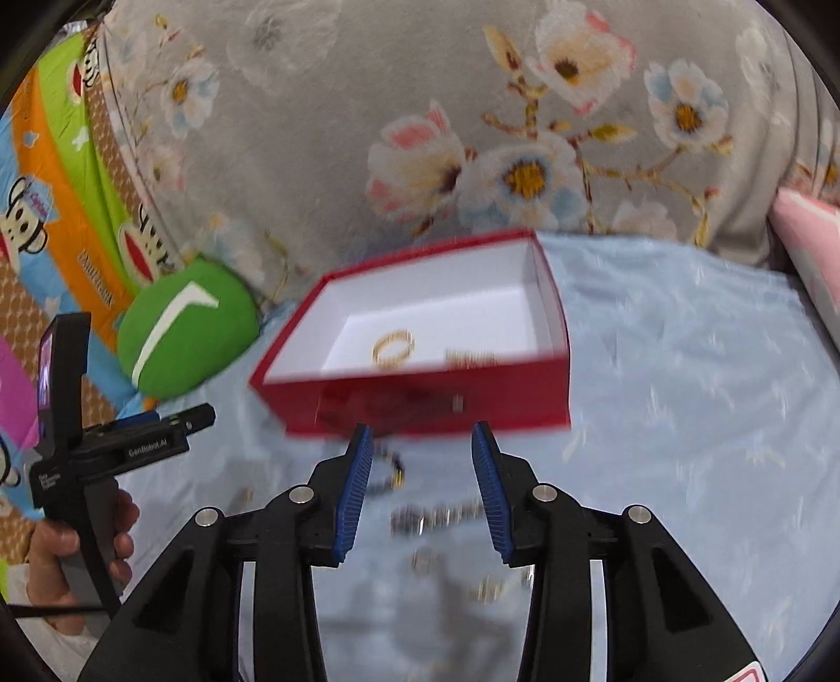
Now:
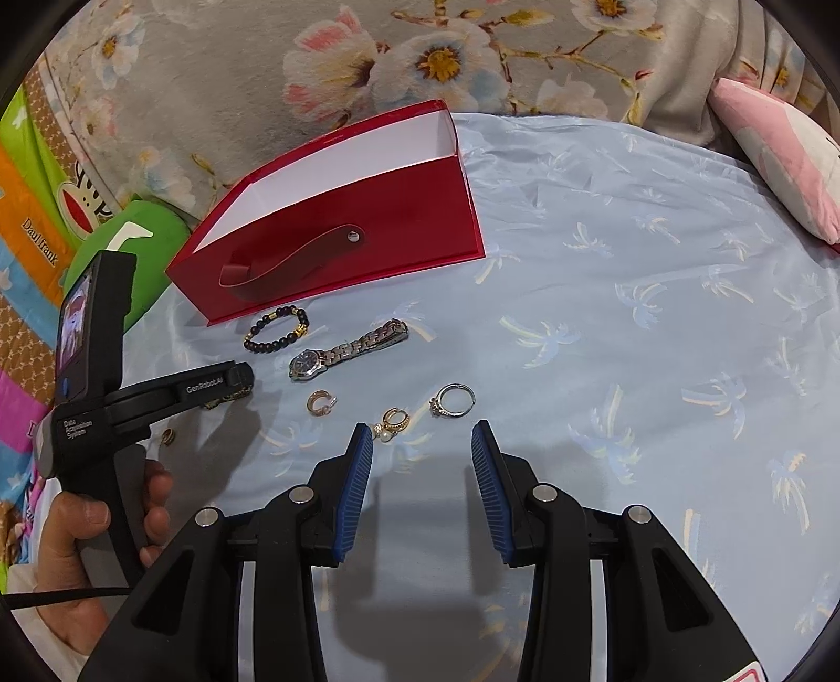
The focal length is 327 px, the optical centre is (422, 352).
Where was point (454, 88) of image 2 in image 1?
[537, 206]
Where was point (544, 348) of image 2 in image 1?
hidden
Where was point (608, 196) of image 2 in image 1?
[678, 351]
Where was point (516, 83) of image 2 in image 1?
[595, 203]
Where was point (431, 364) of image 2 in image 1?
hidden
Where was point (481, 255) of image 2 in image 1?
[567, 425]
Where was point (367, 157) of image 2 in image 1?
[452, 279]
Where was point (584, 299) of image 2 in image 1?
[651, 481]
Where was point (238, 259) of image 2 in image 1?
[333, 397]
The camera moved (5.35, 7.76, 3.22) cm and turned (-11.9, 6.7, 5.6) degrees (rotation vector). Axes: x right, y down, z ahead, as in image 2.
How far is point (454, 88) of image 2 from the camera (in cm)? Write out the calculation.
In image 1: (537, 206)
Lens distortion: too large to triangulate
Depth ~ 38.9 cm
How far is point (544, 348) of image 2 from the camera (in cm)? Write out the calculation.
In image 1: hidden, so can't triangulate
Depth ~ 18.5 cm
